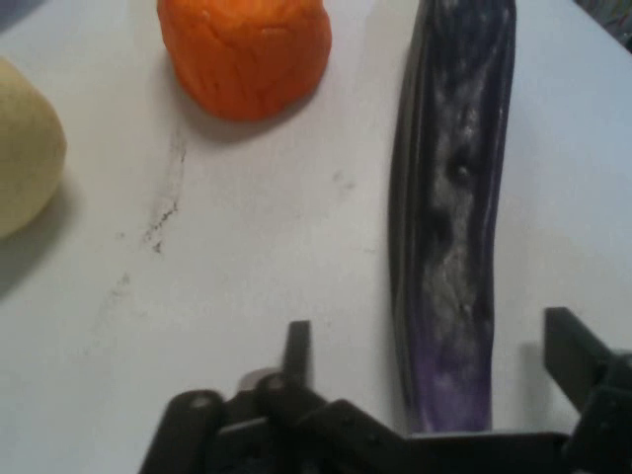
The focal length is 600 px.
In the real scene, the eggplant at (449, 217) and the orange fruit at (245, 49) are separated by 9.0 centimetres, point to point.
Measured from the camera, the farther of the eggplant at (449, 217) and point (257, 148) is point (257, 148).
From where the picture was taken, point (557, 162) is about 23.7 centimetres away.
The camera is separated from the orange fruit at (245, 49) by 20.6 centimetres.
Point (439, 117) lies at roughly 20.7 centimetres from the camera.
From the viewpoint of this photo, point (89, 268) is 21.5 centimetres away.
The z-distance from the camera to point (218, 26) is 19.9 centimetres.
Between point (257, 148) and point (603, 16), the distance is 16.2 centimetres.
